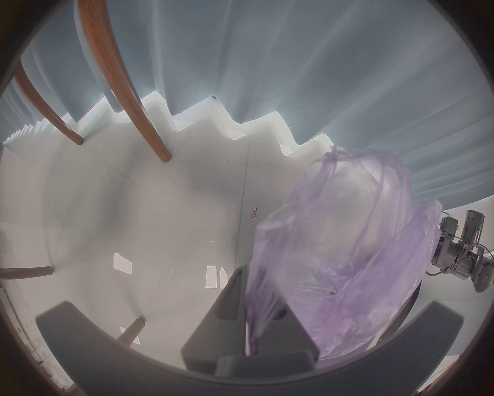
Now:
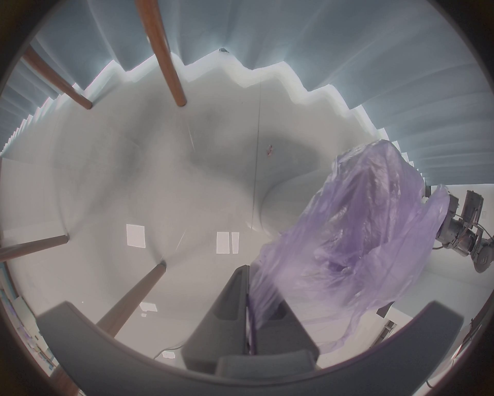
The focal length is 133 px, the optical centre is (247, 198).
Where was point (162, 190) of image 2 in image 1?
[142, 248]
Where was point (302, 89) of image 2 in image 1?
[293, 142]
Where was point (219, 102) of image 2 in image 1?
[206, 158]
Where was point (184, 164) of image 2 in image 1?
[164, 224]
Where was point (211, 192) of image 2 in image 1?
[191, 256]
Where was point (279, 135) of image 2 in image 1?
[266, 195]
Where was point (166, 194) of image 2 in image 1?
[146, 253]
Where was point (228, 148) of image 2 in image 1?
[210, 210]
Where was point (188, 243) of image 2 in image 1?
[167, 302]
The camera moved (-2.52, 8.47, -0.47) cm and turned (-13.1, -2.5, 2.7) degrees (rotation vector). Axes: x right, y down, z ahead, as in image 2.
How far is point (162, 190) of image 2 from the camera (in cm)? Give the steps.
In image 1: (142, 248)
Lens distortion: too large to triangulate
Depth by eye: about 28.0 cm
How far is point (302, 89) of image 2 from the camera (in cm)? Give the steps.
In image 1: (293, 142)
Lens distortion: too large to triangulate
Depth by eye: about 36.9 cm
